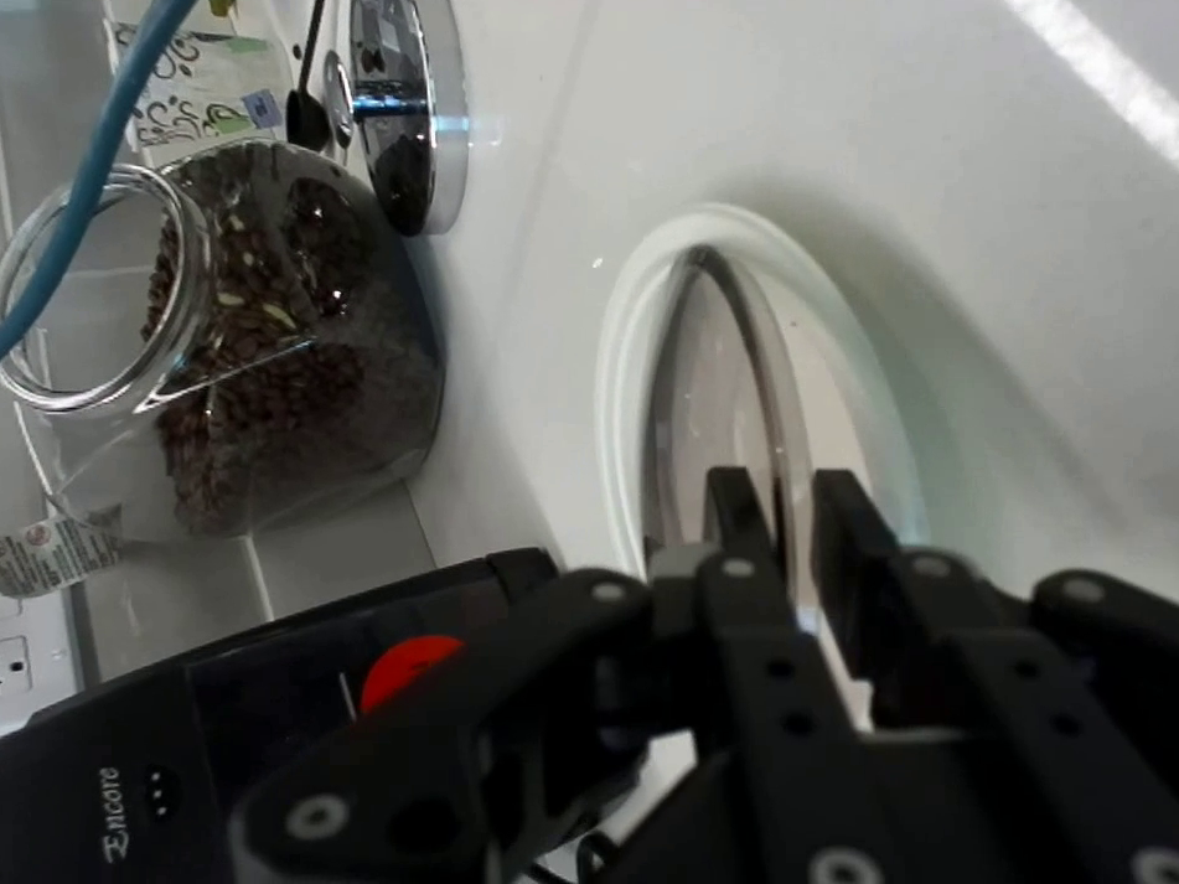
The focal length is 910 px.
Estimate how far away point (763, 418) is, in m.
0.219
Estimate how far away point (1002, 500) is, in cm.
18.0
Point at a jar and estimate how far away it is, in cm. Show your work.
Pixel: (263, 411)
Endpoints: (161, 169), (269, 524)
Apparent span = √((269 − 161)² + (524 − 169)²) = 371 px
Actual span ≈ 19.9 cm
Depth = focal length × actual span ÷ apparent span = 910 × 19.9 ÷ 371 = 48.8 cm
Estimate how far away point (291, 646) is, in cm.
34.8
